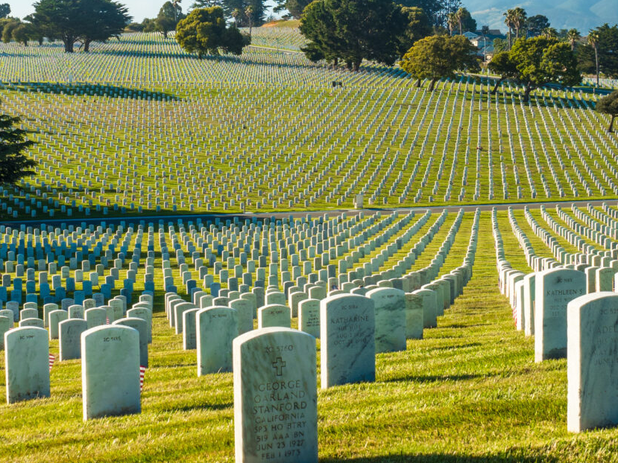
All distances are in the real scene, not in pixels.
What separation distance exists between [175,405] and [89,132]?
67.6 m

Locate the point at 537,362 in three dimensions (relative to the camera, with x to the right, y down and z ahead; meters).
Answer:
(2.56, 1.46, 10.53)

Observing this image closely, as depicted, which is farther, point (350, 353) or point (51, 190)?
point (51, 190)

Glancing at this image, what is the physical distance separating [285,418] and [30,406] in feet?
16.2

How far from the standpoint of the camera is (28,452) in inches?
331

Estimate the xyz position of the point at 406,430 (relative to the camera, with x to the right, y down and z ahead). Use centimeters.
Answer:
(80, 162, 774)

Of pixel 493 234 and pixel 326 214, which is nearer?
pixel 493 234

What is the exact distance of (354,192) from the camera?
5648cm

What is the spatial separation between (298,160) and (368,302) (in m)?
54.8

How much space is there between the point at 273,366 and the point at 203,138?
66.1m

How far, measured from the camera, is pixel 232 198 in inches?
2139

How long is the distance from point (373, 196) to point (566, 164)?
55.8ft

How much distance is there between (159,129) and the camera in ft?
251

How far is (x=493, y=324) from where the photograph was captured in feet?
53.0

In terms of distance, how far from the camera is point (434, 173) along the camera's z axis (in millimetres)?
62427

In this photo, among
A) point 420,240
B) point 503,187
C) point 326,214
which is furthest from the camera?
point 503,187

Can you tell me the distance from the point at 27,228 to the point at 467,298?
28.9 metres

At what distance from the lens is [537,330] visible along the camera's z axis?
1085 cm

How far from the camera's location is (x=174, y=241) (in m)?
35.5

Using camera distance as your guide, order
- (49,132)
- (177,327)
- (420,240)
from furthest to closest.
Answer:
(49,132), (420,240), (177,327)

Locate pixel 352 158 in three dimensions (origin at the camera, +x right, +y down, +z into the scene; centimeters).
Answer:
(313, -517, 6592)

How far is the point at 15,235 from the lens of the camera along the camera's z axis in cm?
3745
